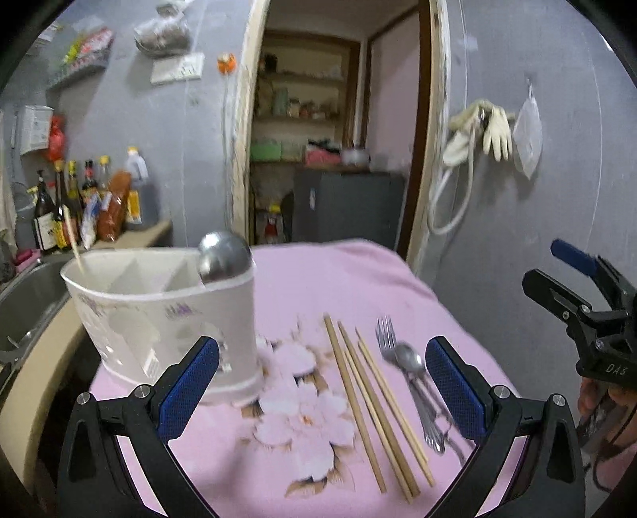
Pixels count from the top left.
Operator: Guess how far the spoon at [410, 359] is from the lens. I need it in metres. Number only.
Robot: 0.248
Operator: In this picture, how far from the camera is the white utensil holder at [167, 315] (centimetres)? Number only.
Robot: 13.9
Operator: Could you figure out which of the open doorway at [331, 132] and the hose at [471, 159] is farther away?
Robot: open doorway
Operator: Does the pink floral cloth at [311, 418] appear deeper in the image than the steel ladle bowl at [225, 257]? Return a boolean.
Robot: True
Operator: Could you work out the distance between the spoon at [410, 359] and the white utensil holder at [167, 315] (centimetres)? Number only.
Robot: 24.1
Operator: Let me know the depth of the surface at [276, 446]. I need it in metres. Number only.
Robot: 0.159
